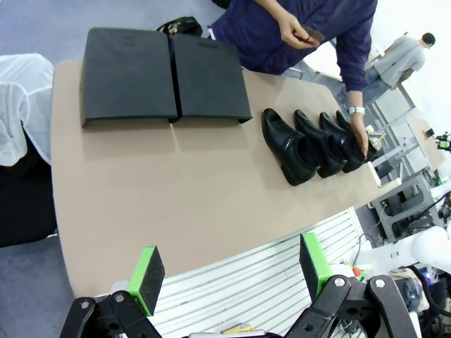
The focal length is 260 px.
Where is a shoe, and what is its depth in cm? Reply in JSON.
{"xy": [290, 146], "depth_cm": 72.0}
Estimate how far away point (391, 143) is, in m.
3.48
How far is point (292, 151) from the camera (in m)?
0.72
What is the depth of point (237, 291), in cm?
67.7
